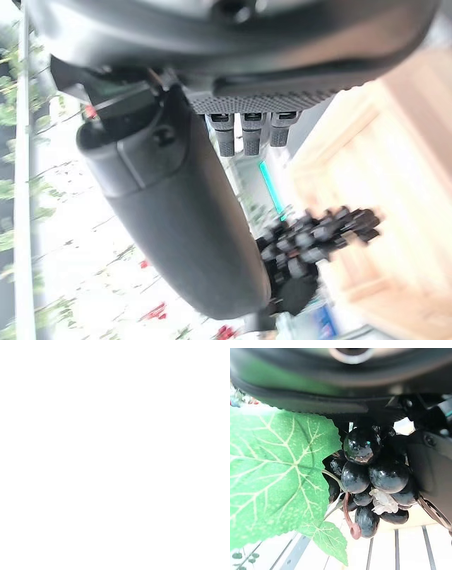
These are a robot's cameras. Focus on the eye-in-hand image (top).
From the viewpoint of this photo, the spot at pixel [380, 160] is 37 cm away.
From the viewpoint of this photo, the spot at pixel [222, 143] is 18 cm away.
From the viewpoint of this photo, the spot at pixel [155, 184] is 6 cm away.
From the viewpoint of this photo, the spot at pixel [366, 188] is 43 cm away.
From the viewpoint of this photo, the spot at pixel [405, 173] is 33 cm away.
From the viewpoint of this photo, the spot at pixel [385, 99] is 25 cm away.
